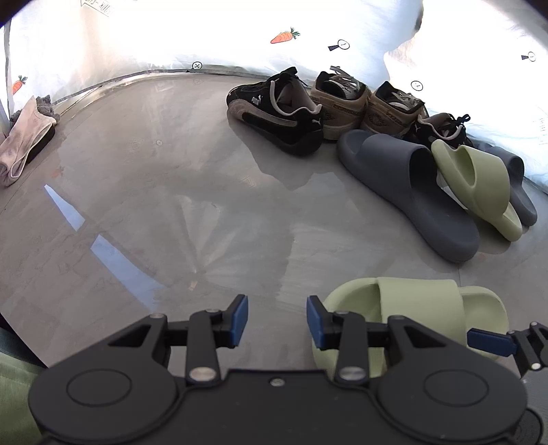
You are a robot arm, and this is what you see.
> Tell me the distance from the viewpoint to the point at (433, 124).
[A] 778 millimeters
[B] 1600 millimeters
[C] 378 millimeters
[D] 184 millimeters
C
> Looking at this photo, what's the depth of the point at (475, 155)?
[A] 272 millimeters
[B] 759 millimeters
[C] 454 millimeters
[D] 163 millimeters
A
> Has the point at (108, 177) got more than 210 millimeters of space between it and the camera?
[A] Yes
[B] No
A
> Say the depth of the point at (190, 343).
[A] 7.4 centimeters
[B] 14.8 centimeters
A
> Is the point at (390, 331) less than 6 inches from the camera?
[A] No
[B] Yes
B
